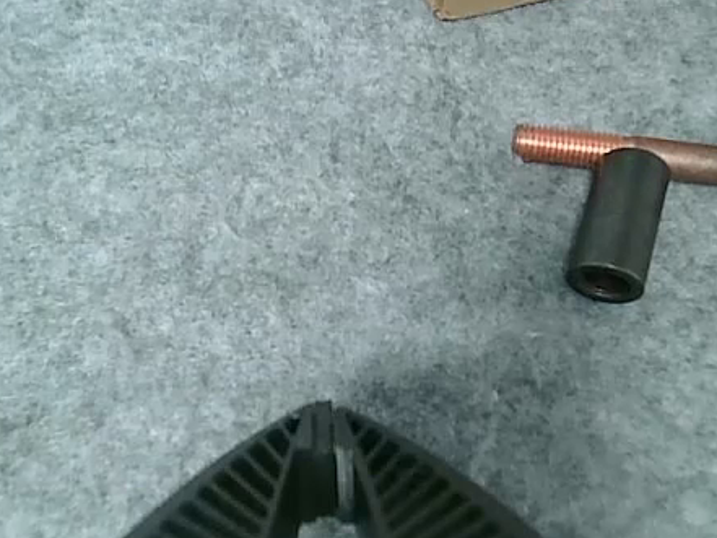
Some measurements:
How far from the camera would you say the spot at pixel (x=365, y=213) is, in centimetres? A rough figure will do.
16 cm.
Estimate depth: the spot at pixel (x=680, y=278). Measure in centimetres. A rough figure will do.
16 cm.
Check: the spot at pixel (x=564, y=525) nearer than 6 cm to camera?
Nope.
Depth estimate for the spot at pixel (x=77, y=374), please. Measure in centimetres. A rough figure will do.
15 cm.
How far does the spot at pixel (x=330, y=57) lie from the point of view of this shot, in centimetres? A rough figure will do.
18 cm.
how far is it the spot at pixel (x=564, y=525) to the spot at pixel (x=649, y=7)
Measure in centimetres. A rough figure will do.
13 cm.
